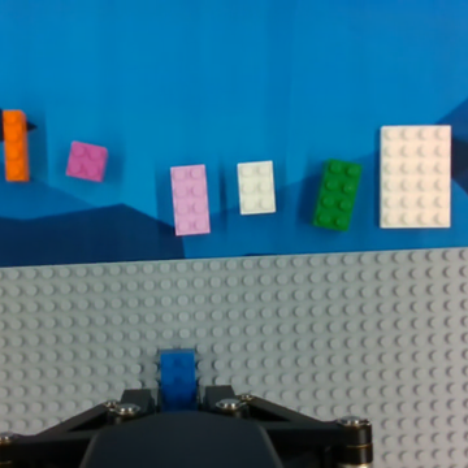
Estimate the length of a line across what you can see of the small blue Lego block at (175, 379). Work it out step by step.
Real span ≈ 1.7 cm
Endpoints: (158, 380), (196, 379)
Apparent span = √((196 - 158)² + (380 - 379)²) = 38 px
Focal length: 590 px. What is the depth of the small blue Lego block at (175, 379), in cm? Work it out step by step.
Depth = focal length × real span / apparent span = 590 × 1.7 / 38 = 26.4 cm
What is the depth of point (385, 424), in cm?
28.3
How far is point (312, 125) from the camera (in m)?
0.283
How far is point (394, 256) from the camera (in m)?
0.282
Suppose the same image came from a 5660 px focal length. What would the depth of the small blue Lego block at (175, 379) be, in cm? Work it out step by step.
Depth = focal length × real span / apparent span = 5660 × 1.7 / 38 = 253.2 cm
